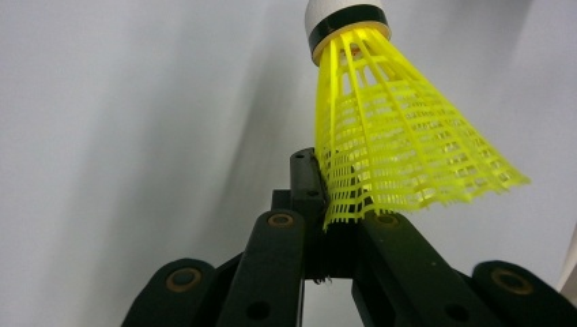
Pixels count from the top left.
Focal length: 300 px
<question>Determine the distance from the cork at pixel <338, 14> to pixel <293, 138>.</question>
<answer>About 98 mm.</answer>
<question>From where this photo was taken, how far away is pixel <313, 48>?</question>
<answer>About 86 mm.</answer>
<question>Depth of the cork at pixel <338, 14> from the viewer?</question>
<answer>About 79 mm.</answer>
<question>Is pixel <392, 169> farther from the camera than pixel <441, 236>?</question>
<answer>No.</answer>
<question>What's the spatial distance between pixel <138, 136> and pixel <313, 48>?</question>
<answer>About 126 mm.</answer>
